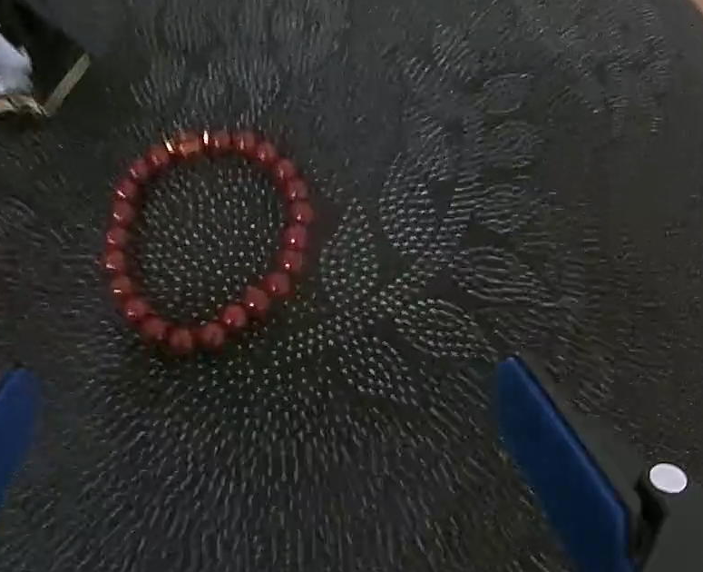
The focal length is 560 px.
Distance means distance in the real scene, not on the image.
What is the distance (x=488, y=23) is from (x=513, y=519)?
0.181m

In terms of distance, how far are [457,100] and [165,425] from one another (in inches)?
5.57

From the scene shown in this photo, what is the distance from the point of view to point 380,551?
0.432ft

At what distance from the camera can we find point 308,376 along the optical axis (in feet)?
0.477

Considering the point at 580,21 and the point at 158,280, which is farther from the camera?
the point at 580,21

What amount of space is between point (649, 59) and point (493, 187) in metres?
0.122

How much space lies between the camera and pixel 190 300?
147 millimetres

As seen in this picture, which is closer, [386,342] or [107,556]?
[107,556]

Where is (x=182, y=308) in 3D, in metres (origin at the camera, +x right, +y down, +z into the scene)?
(-0.045, 0.007, 0.146)

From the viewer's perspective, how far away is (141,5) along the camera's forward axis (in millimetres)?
183

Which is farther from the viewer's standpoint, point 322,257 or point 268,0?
point 268,0

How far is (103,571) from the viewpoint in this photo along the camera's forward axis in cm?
11.8

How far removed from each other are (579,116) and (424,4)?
7.6 cm

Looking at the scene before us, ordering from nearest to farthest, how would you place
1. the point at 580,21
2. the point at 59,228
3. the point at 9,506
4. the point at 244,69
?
the point at 9,506 < the point at 59,228 < the point at 244,69 < the point at 580,21

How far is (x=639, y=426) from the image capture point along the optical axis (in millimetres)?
153

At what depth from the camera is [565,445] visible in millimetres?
89

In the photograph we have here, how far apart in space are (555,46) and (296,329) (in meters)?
0.158

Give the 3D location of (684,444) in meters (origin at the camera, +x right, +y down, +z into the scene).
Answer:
(0.109, 0.054, 0.152)

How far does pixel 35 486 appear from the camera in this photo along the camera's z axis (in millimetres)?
122

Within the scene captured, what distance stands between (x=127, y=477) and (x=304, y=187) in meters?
0.095

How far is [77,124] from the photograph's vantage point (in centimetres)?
16.1

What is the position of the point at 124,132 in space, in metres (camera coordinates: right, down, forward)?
(-0.072, -0.049, 0.163)

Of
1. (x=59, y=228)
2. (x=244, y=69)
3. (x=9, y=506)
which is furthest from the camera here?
(x=244, y=69)
